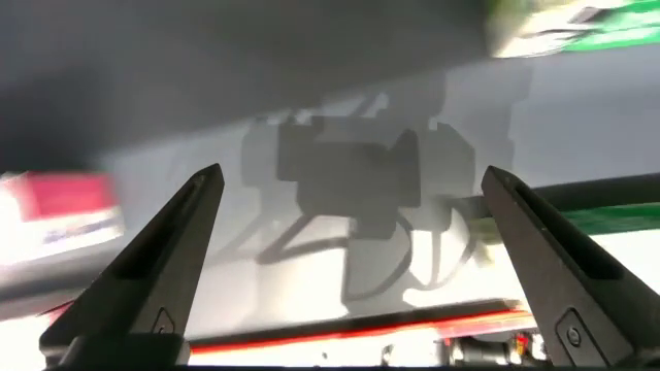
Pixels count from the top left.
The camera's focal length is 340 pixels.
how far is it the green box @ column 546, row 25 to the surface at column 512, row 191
Straight-line distance, the green box @ column 546, row 25 to the surface at column 512, row 191: 9.1 cm.
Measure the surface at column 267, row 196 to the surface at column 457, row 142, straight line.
A string stretched from the surface at column 267, row 196 to the surface at column 457, row 142 would measure 12.0 cm.
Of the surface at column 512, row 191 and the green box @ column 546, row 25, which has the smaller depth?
Looking at the surface at column 512, row 191 and the green box @ column 546, row 25, what sits nearer the lens is the surface at column 512, row 191.
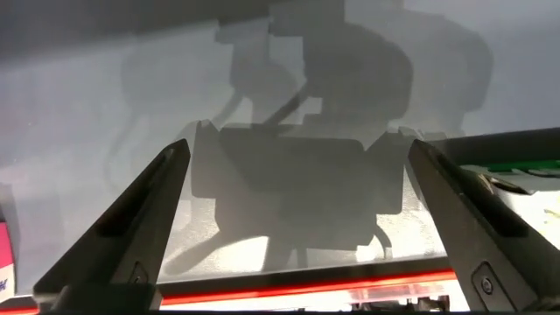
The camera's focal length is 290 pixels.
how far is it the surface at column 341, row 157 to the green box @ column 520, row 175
Straight-line distance, the surface at column 341, row 157 to the green box @ column 520, row 175: 8.4 cm.
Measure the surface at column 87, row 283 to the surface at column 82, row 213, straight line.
A string stretched from the surface at column 87, row 283 to the surface at column 82, row 213 would measure 11.7 cm.
